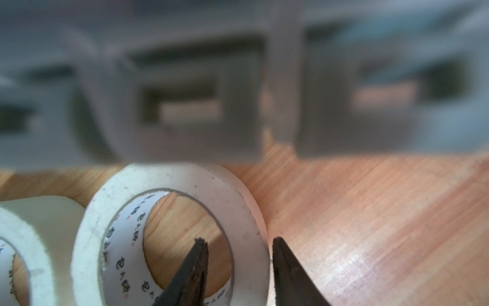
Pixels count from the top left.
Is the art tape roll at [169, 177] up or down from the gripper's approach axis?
In gripper coordinates, pointing straight at the art tape roll at [169, 177] requires the gripper to move up.
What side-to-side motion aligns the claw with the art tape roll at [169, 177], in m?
Laterally, the art tape roll at [169, 177] lies away from the gripper tips by 0.042 m to the left.
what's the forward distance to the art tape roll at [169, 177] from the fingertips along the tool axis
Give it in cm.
In the pointing direction, the distance still to close between the jaws and the art tape roll at [169, 177] is 2.0 cm.
